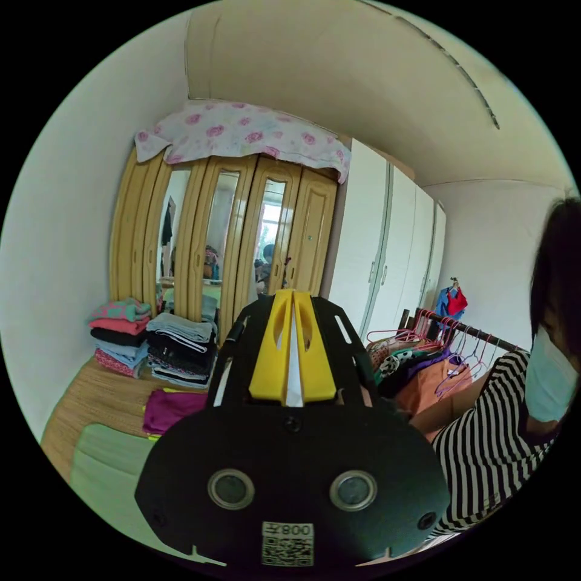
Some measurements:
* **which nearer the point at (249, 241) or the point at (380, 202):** the point at (249, 241)
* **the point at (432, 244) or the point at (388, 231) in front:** the point at (388, 231)
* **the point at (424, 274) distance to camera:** 2.30 meters
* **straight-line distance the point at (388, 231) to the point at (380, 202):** 0.36 meters
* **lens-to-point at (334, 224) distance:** 1.59 meters
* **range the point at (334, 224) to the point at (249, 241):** 0.86 meters
